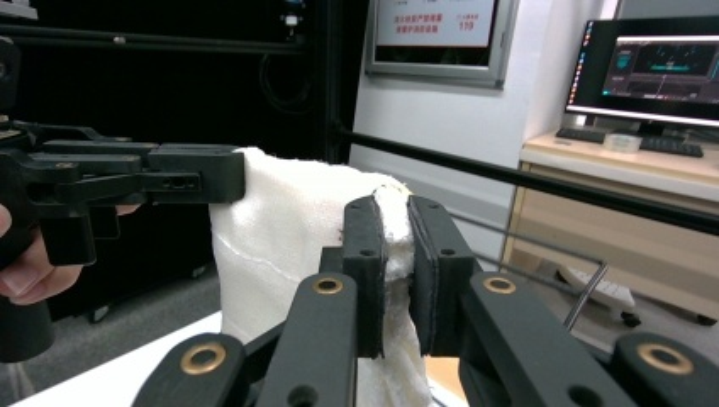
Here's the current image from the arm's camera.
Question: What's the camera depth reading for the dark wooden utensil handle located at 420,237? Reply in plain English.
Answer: No dark wooden utensil handle in view, so I can't say.

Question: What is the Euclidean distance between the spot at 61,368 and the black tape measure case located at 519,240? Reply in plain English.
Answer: I can't see the black tape measure case here.

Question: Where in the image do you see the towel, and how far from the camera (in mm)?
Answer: 280,229, 159 millimetres

